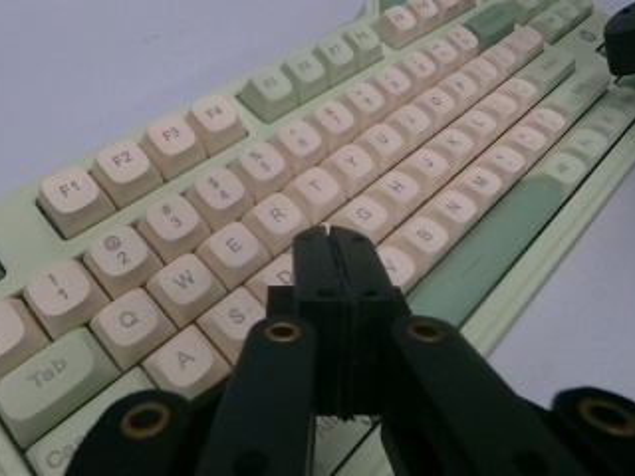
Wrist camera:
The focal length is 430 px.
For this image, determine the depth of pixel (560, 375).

Looks like 16.1cm.

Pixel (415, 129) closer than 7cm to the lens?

no

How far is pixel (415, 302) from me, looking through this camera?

About 13.7cm.

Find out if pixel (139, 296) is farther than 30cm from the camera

no

